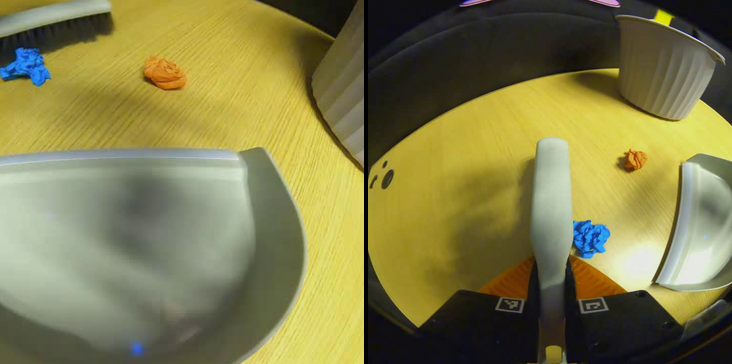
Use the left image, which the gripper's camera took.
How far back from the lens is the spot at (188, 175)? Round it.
0.19 metres.

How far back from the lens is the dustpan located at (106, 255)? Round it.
0.17 metres.

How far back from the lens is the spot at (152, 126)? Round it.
0.24 metres.

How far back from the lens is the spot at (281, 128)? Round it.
0.26 metres.

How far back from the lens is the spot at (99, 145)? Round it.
0.22 metres.

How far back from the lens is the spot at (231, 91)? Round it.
0.28 metres.

